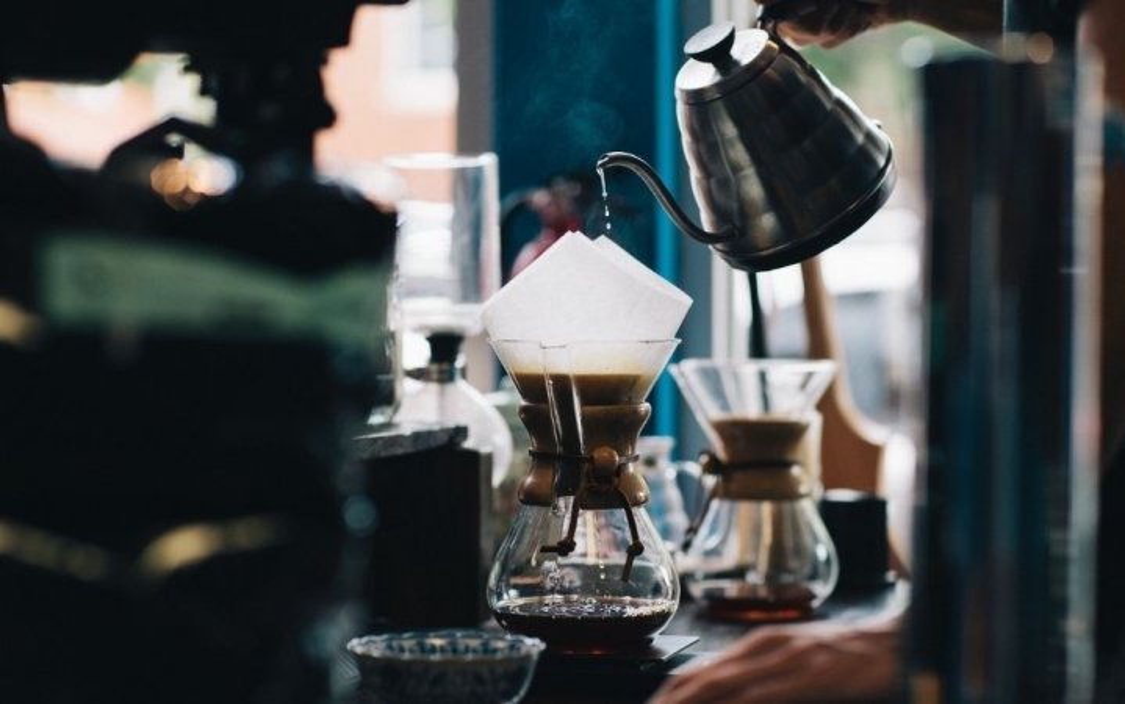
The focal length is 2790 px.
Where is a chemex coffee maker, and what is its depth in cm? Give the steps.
Location: (759, 490)
Edge pixels: (756, 362), (762, 618)
Size in pixels = sqrt((762 - 756)^2 + (618 - 362)^2) = 256 px
Actual size ≈ 20.8 cm
Depth = focal length * actual size / size in pixels = 2790 * 20.8 / 256 = 226.7 cm
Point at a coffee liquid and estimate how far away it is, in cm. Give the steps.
Location: (585, 620)
Edge pixels: (493, 615), (670, 620)
Size in pixels = sqrt((670 - 493)^2 + (620 - 615)^2) = 177 px
Actual size ≈ 12.1 cm
Depth = focal length * actual size / size in pixels = 2790 * 12.1 / 177 = 190.7 cm
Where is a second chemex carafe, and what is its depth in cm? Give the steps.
Location: (582, 499)
Edge pixels: (582, 343), (582, 650)
Size in pixels = 650 - 343 = 307 px
Actual size ≈ 21.1 cm
Depth = focal length * actual size / size in pixels = 2790 * 21.1 / 307 = 191.8 cm
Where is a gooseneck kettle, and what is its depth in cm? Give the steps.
Location: (767, 150)
Edge pixels: (686, 44), (842, 238)
Size in pixels = sqrt((842 - 686)^2 + (238 - 44)^2) = 249 px
Actual size ≈ 17.9 cm
Depth = focal length * actual size / size in pixels = 2790 * 17.9 / 249 = 200.6 cm
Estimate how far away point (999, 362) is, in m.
1.266
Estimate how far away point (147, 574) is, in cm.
127.2
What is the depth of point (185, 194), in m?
1.293
